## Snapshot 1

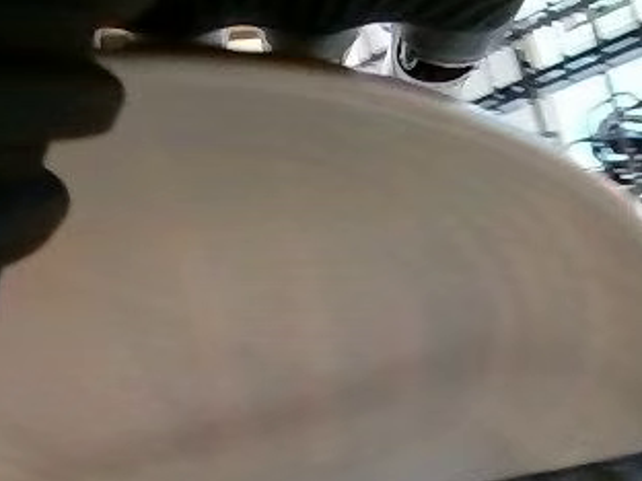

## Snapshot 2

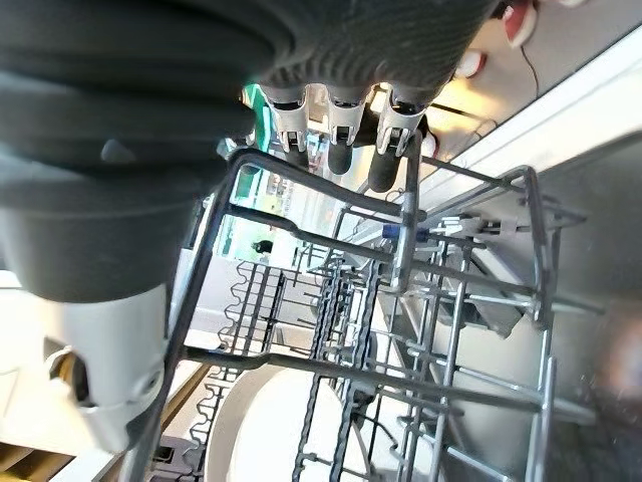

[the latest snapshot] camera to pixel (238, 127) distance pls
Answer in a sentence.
The range from the camera to pixel (238, 127) is 6.3 cm.
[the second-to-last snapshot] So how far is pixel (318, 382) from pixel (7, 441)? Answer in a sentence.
Taking depth into account, pixel (318, 382) and pixel (7, 441) are 9.9 cm apart.
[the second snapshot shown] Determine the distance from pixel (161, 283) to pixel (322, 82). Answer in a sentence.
The 3D distance between pixel (161, 283) and pixel (322, 82) comes to 6.8 cm.
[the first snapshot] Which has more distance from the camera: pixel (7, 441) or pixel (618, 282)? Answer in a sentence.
When pixel (618, 282) and pixel (7, 441) are compared by camera distance, the farther is pixel (7, 441).
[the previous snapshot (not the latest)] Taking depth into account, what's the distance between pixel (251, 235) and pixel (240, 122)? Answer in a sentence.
Pixel (251, 235) and pixel (240, 122) sit about 2.9 cm from each other.
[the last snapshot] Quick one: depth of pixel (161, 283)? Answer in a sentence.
Pixel (161, 283) sits 6.9 cm from the camera.
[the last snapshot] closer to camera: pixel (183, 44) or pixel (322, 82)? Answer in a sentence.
Pixel (183, 44) and pixel (322, 82) differ in depth, and the closer of them is pixel (183, 44).
